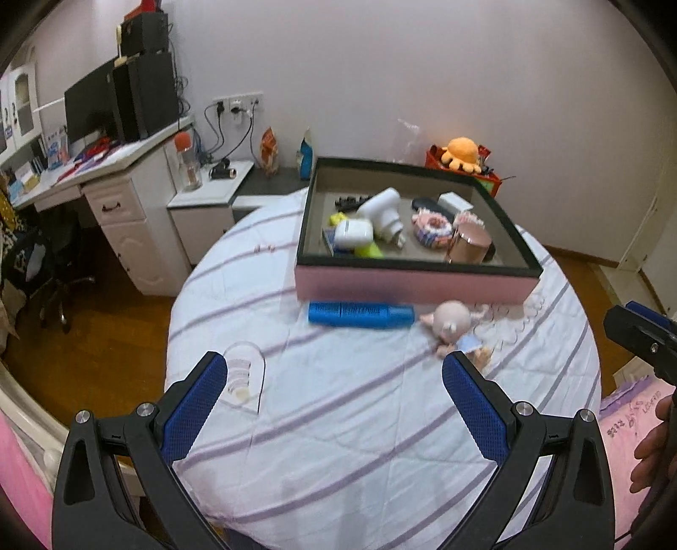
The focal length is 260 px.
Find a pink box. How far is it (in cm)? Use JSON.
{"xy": [414, 273], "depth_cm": 23.6}
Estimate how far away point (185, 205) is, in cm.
91.0
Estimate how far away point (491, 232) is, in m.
0.34
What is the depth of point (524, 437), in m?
0.05
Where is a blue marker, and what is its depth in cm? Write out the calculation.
Location: (334, 314)
Edge pixels: (308, 312), (415, 318)
Size in the image = sqrt((415 - 308)^2 + (318 - 312)^2) = 107 px
Physical size ≈ 10.3 cm
Depth = focal length * physical size / size in the image = 260 * 10.3 / 107 = 25.0 cm
